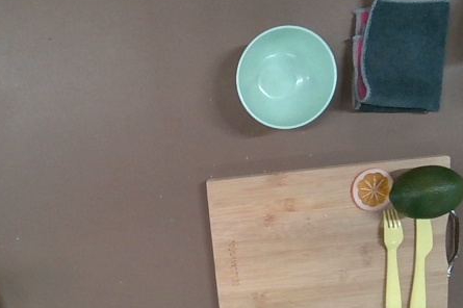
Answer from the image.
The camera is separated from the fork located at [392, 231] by fifty-four centimetres.
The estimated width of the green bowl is twelve centimetres.
